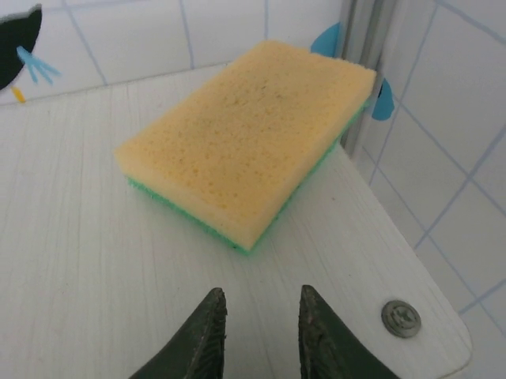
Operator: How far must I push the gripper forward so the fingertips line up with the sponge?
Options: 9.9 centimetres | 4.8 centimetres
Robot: 4.8 centimetres
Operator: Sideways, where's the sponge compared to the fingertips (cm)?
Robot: Left 1.3 centimetres.
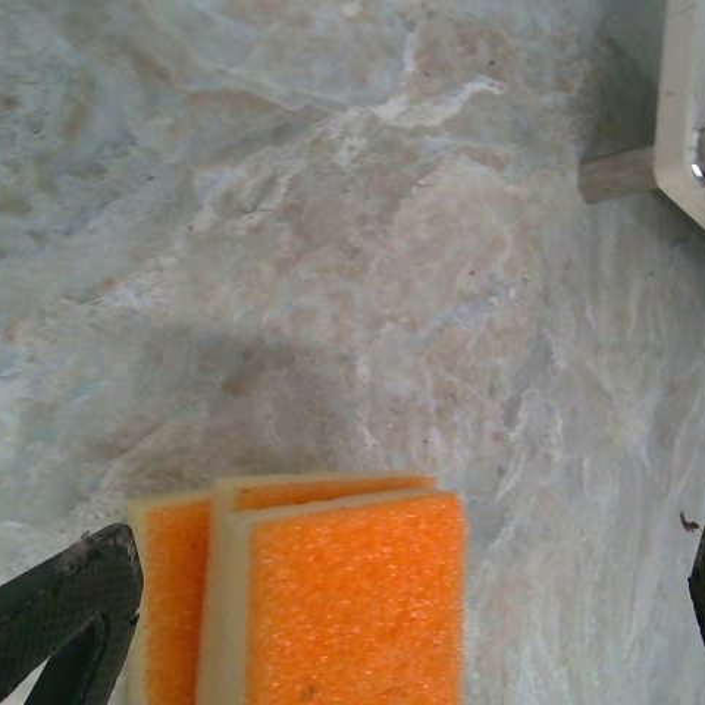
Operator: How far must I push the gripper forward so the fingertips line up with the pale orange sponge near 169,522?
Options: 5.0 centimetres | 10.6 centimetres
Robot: 5.0 centimetres
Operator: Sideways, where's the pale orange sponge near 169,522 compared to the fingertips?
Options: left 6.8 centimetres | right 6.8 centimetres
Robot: left 6.8 centimetres
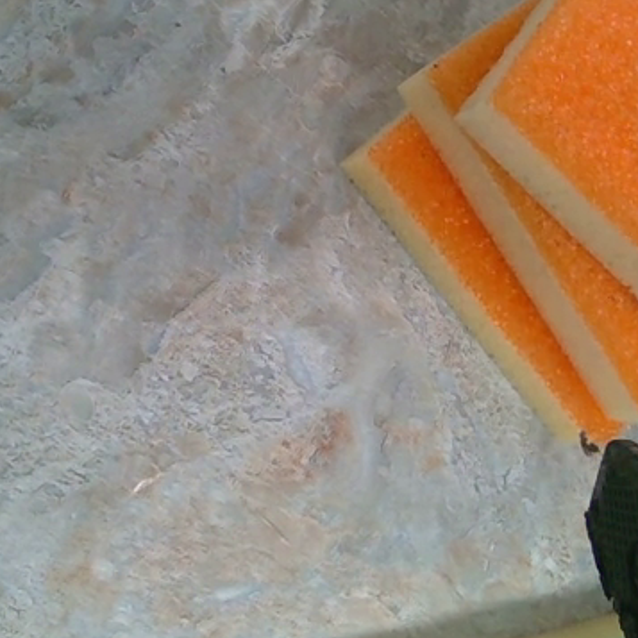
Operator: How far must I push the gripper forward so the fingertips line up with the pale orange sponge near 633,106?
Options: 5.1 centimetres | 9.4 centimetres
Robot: 9.4 centimetres
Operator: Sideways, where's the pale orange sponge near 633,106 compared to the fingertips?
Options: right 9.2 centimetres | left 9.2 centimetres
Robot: right 9.2 centimetres
